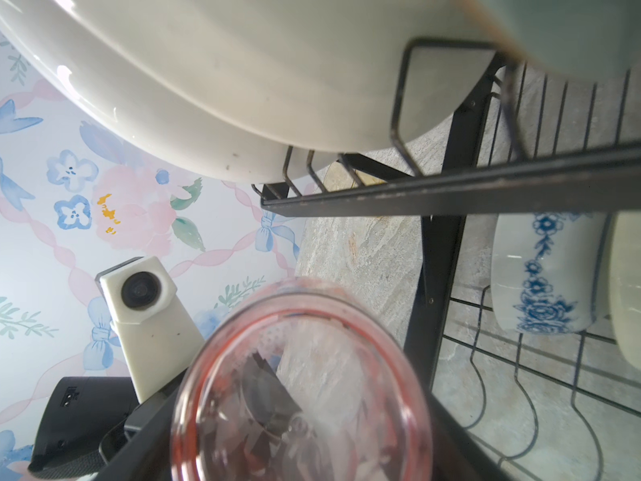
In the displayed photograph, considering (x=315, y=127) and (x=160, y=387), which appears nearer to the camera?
(x=315, y=127)

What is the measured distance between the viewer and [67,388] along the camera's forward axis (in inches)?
7.45

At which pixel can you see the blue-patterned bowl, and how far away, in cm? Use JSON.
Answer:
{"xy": [540, 283], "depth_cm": 16.2}

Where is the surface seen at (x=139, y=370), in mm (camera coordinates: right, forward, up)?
(-112, 159, -76)

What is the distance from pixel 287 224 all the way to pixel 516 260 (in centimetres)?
58.7

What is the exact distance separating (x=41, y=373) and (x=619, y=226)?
0.772 m

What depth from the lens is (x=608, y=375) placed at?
0.211 m

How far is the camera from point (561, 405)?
0.227m

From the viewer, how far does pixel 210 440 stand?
5.9 centimetres

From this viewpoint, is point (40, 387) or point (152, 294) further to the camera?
point (40, 387)

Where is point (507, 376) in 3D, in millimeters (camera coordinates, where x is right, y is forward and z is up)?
(169, 259, -116)

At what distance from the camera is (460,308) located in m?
0.307

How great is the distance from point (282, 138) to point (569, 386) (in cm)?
28.3

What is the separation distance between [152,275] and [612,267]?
24.1cm

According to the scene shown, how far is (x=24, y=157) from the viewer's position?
43.4cm

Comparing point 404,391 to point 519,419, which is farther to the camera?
point 519,419

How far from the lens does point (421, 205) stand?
7.4cm

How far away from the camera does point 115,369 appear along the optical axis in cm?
52.6
